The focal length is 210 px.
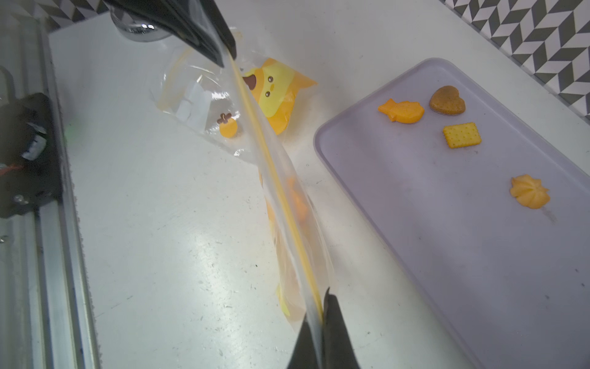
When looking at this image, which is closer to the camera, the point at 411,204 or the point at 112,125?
the point at 411,204

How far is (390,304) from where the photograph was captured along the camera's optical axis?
9.43 inches

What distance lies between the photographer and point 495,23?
1.220ft

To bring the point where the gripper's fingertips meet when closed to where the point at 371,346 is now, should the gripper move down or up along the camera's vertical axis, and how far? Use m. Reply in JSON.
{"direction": "down", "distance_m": 0.108}

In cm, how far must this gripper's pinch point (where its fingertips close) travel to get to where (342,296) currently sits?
16.7

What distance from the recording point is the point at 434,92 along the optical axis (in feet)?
1.162

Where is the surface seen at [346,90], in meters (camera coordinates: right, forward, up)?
(0.074, 0.356, 0.160)

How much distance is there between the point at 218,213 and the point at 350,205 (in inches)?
7.11

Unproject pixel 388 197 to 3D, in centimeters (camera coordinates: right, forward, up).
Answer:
(11.6, 28.6, -0.9)

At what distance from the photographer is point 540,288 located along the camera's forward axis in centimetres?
24.4

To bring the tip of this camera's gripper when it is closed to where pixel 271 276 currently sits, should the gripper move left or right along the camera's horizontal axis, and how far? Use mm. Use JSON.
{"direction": "left", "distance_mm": 44}

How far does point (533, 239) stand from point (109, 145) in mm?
617

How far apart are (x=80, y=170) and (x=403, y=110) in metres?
0.496

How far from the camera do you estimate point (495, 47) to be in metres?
0.385

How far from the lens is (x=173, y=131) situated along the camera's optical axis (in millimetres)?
329

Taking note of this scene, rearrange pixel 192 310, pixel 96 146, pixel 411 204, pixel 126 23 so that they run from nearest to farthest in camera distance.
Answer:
1. pixel 192 310
2. pixel 411 204
3. pixel 96 146
4. pixel 126 23

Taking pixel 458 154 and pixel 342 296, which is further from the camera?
pixel 458 154

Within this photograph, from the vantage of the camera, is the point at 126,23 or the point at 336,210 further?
the point at 126,23

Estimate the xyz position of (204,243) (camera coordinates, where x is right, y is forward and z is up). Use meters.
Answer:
(-0.129, 0.268, -0.065)

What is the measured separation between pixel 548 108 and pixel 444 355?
0.398 metres

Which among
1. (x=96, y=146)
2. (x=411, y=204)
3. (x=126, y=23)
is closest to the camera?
(x=411, y=204)

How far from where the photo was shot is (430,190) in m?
0.289

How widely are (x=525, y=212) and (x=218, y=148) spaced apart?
440 mm

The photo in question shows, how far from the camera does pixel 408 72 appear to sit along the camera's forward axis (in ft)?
1.198

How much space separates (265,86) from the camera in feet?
0.970

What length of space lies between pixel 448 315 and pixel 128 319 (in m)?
0.369

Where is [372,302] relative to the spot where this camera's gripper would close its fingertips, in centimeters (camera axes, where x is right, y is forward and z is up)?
(7.5, 14.6, -7.1)
